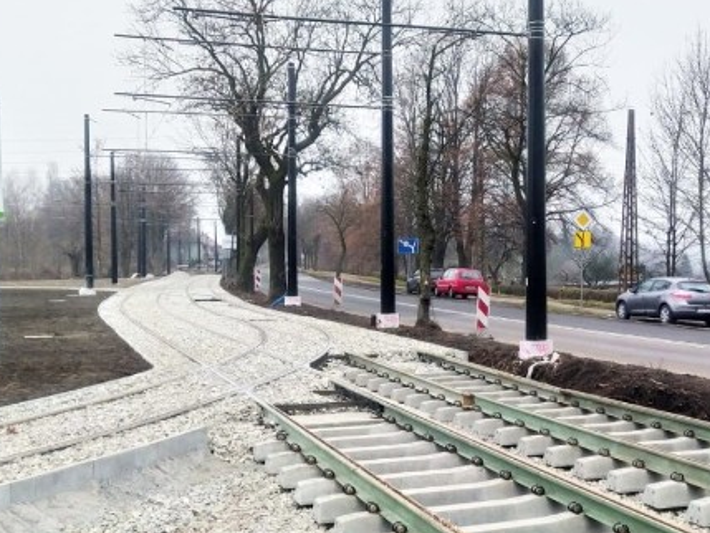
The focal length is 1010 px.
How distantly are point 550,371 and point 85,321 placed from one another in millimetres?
18621

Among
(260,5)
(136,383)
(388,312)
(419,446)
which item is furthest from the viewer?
(260,5)

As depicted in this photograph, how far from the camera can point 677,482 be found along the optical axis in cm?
663

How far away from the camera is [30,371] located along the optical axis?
15640 millimetres

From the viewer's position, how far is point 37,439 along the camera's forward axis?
31.4 ft

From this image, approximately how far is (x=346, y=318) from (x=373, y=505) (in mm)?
21210

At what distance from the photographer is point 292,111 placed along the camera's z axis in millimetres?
31215

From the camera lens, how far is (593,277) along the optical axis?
191 ft

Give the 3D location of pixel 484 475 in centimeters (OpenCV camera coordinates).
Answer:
(91, 148, 707)

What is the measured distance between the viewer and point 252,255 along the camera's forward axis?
5386 centimetres

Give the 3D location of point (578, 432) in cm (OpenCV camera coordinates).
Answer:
(184, 137, 820)

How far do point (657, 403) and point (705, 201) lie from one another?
33258 millimetres

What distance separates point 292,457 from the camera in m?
8.18

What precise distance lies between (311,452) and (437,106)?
35926mm

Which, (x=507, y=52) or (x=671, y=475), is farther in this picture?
(x=507, y=52)

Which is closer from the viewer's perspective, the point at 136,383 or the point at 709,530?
the point at 709,530

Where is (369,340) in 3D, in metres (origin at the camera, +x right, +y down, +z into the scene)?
(0.30, 1.42, 19.57)

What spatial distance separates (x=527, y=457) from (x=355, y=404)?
3.15 meters

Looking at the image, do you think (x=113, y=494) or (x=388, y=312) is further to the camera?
(x=388, y=312)

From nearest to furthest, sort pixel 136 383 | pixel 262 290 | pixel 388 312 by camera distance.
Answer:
pixel 136 383 → pixel 388 312 → pixel 262 290

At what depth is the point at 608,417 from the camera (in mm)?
9478

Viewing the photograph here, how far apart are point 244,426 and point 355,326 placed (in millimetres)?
14044

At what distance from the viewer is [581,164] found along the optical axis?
46469 mm
